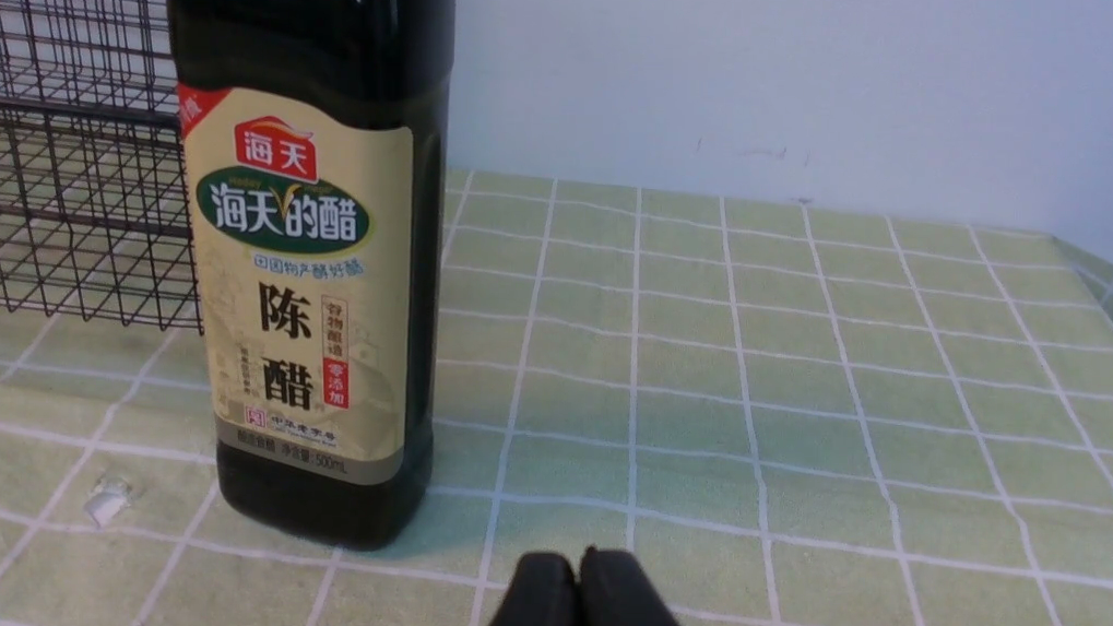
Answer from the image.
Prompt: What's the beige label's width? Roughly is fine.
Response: 62 mm

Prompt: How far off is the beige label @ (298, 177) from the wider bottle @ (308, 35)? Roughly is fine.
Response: 38 mm

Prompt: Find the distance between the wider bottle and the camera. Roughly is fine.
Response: 233 mm

